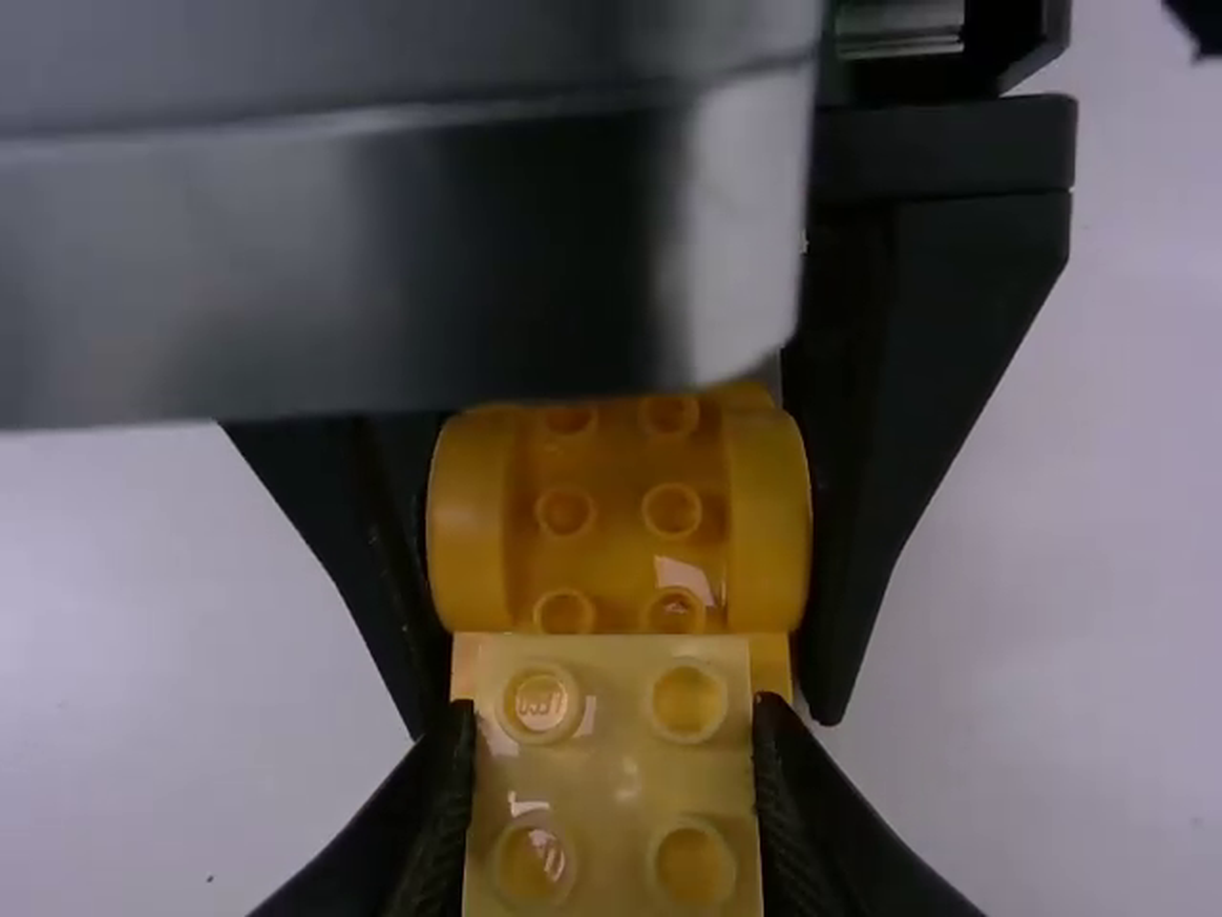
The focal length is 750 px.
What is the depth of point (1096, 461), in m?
0.138
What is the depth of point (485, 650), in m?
0.091
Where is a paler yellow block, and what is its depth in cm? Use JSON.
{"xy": [613, 765], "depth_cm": 8.5}
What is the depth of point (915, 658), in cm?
12.9
